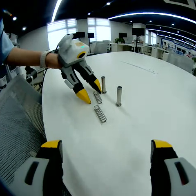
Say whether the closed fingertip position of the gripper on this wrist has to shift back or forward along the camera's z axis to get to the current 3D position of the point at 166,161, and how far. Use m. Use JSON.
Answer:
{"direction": "back", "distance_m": 0.085}

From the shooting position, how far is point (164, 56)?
1743 mm

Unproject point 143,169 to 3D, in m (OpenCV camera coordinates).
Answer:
(0.079, 0.131, 0.100)

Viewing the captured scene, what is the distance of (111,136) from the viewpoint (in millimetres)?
169

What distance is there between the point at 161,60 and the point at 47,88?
3.699 feet

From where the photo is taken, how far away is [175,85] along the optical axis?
30.4 cm

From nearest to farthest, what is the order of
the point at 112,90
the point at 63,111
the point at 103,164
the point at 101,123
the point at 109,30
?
the point at 103,164 < the point at 101,123 < the point at 63,111 < the point at 112,90 < the point at 109,30

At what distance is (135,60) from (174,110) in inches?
22.45

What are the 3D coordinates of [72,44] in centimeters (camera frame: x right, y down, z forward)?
(-6.7, -13.3, 18.0)

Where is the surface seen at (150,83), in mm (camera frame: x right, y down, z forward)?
(233, -67, 327)

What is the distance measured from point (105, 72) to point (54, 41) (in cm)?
446.9

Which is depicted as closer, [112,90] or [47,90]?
[112,90]

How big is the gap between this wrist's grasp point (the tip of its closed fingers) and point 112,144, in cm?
4.4

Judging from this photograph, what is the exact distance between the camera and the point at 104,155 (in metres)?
0.14

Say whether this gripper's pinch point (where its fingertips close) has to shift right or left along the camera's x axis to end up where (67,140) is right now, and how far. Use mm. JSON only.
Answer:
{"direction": "left", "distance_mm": 89}

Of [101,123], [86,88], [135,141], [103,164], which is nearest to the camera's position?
[103,164]

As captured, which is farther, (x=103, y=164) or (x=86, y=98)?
(x=86, y=98)

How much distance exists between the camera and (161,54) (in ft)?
12.50

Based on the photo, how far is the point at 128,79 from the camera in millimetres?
369

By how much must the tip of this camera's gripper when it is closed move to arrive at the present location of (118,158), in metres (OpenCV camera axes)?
(0.019, 0.048, 0.006)

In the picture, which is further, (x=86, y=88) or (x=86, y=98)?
(x=86, y=88)

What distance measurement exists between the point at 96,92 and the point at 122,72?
23.2 centimetres

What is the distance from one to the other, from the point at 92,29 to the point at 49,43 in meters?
2.43

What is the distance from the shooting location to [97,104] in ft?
0.84

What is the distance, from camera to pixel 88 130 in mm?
188

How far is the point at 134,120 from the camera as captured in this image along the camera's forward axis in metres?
0.19

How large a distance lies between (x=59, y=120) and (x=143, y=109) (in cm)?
24.0
